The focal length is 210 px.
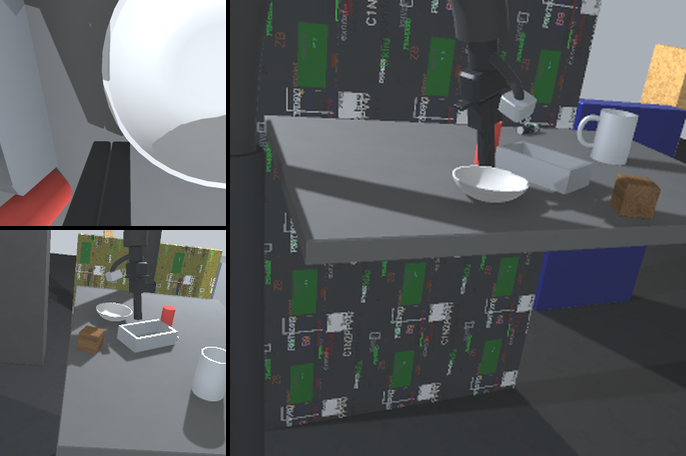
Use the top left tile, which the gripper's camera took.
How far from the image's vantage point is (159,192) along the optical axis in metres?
0.144

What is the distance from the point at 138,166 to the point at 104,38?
0.286 ft

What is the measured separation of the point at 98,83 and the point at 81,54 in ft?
0.068

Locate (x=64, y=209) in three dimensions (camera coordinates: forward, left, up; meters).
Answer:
(0.187, 0.043, -0.087)

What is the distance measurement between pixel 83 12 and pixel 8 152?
0.097m

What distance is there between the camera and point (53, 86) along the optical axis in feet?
0.490

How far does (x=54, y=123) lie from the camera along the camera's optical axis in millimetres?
160

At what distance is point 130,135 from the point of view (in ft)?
0.352

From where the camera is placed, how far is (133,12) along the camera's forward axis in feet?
0.309

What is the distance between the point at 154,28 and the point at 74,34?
53 millimetres

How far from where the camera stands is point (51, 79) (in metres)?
0.148

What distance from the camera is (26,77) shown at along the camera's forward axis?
0.458 feet

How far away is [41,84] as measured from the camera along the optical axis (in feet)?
0.501

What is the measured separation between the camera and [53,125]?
16.1 centimetres

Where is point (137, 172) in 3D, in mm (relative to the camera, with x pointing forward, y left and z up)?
(145, -17, -42)

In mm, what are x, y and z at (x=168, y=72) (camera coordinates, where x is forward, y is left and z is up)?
(112, -31, 22)
